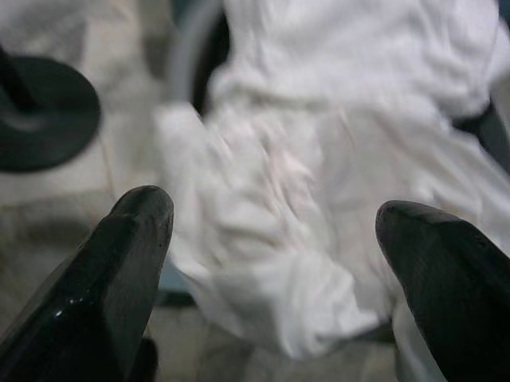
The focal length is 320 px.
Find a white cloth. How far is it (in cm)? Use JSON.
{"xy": [337, 93], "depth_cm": 22.8}
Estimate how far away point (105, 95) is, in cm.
84.5
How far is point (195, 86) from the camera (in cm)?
24.1
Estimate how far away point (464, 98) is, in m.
0.26
